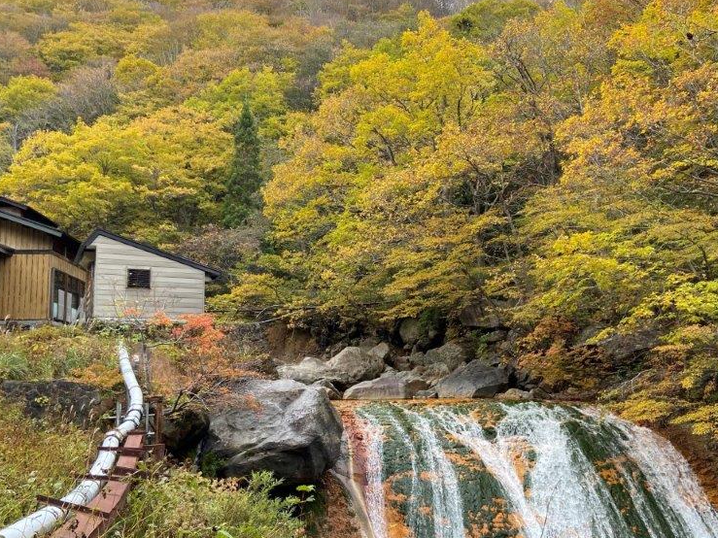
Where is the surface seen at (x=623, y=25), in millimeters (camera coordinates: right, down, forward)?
(8071, -7399, 18592)

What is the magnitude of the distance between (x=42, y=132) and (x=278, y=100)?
48.6 ft

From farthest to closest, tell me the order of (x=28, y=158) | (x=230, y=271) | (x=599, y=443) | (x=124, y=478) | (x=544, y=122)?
(x=28, y=158)
(x=230, y=271)
(x=544, y=122)
(x=599, y=443)
(x=124, y=478)

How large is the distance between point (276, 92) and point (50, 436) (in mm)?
38884

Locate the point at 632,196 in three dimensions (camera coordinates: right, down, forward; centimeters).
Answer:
(636, -167, 1388)

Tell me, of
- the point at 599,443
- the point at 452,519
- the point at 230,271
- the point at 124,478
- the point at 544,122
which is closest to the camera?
the point at 124,478

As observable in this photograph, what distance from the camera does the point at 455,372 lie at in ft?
61.8

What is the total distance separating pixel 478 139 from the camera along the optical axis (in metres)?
18.4

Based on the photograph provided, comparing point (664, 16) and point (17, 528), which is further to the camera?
point (664, 16)

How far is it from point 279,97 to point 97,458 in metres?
40.0

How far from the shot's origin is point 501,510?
34.3 ft

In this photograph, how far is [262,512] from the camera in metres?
7.81

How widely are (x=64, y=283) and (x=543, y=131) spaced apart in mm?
19300

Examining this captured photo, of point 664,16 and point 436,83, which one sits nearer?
point 664,16

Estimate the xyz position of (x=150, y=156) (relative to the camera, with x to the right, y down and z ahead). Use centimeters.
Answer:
(-1171, -626, 3492)

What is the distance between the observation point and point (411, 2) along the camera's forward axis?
64093 mm

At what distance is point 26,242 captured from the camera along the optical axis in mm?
24448

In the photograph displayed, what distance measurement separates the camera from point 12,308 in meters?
23.1

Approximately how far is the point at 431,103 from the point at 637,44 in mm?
9081

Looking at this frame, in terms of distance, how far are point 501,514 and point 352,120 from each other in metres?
17.7

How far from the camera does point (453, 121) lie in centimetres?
2225

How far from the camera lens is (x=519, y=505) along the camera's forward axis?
34.6 ft

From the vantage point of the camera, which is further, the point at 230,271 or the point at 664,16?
the point at 230,271
